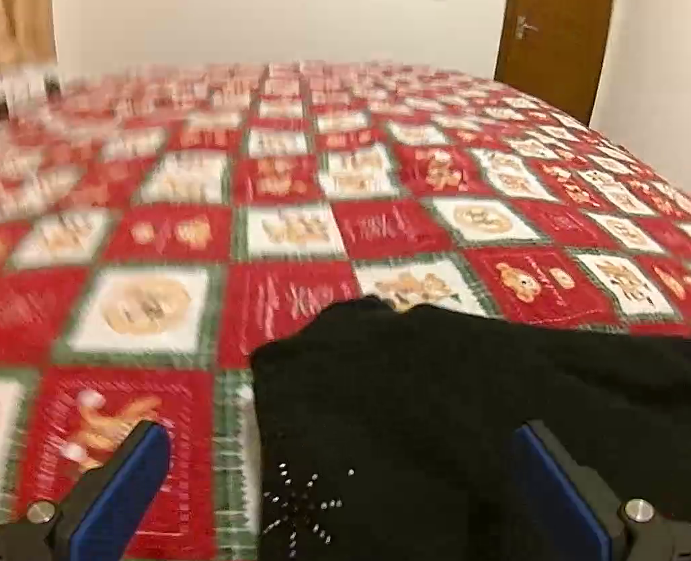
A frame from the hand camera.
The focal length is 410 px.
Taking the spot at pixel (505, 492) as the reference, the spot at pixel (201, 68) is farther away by 103.5cm.
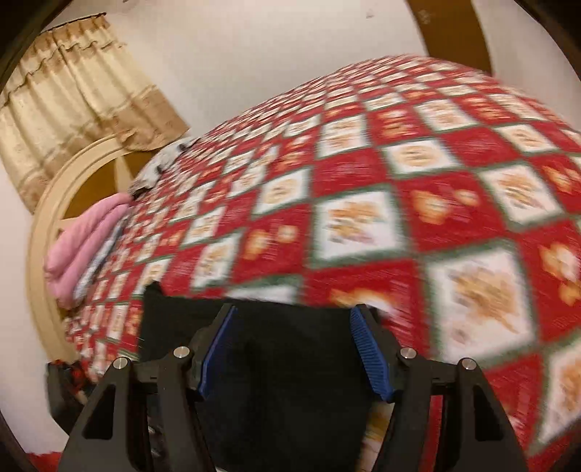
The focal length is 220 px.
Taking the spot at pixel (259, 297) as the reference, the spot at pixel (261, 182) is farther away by 16.7cm.
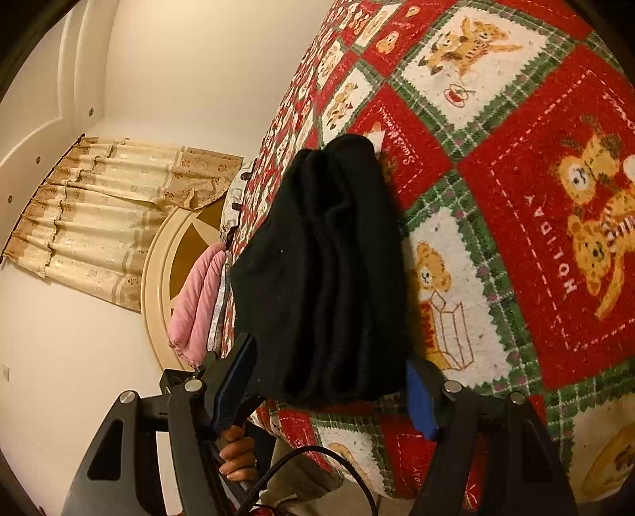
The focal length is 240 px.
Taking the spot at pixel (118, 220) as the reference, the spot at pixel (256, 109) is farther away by 64.4cm.
